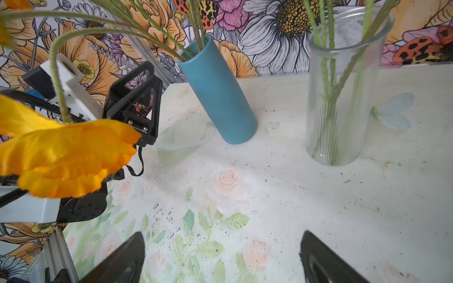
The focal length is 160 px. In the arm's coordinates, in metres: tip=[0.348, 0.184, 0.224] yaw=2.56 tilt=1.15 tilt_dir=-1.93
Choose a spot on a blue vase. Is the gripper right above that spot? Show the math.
Blue vase: at (210, 77)
Going straight down, the gripper lands at: (280, 260)
Gap right in the picture ≈ -0.039 m
Gap up in the picture ≈ 0.247 m
Picture right, in the arm's axes = (cos(yaw), sin(yaw)) = (cos(2.56), sin(2.56)) = (-0.836, 0.549)
Picture up, in the arm's axes = (-sin(yaw), cos(yaw)) = (-0.549, -0.836)
Move = gap right × picture right + gap up × picture up = -0.039 × (-0.836, 0.549) + 0.247 × (-0.549, -0.836) = (-0.103, -0.228) m
Goal = tip + move = (0.348, 0.184) + (-0.103, -0.228) = (0.245, -0.044) m
Length of the move = √((-0.103)² + (-0.228)²) = 0.250 m
Lined up (within 0.02 m)? 0.250 ≥ 0.02, so no
